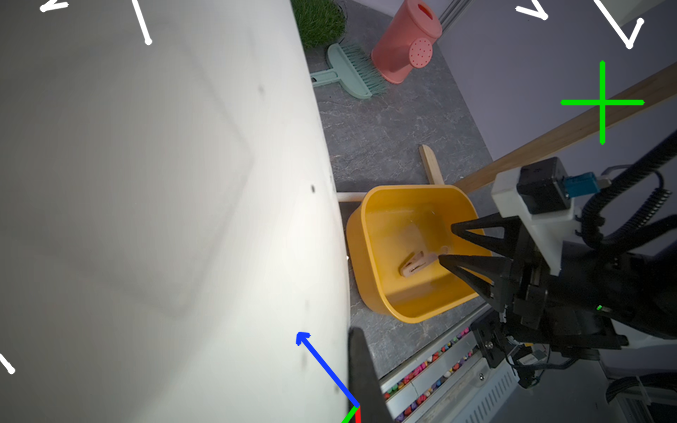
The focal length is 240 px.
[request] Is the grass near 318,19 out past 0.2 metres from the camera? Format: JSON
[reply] {"estimate": true}
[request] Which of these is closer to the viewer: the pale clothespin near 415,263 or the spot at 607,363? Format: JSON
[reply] {"estimate": "pale clothespin near 415,263"}
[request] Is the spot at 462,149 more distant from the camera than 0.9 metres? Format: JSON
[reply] {"estimate": false}
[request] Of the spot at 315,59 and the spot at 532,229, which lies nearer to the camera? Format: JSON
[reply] {"estimate": "spot at 532,229"}
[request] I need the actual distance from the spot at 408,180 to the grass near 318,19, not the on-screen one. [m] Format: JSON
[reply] {"estimate_m": 0.310}
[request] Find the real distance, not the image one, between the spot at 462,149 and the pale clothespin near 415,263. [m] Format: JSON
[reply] {"estimate_m": 0.363}
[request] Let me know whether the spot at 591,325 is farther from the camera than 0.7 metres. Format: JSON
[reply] {"estimate": false}
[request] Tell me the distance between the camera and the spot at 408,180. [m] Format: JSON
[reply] {"estimate_m": 0.454}
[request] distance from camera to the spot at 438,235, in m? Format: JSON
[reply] {"estimate_m": 0.436}
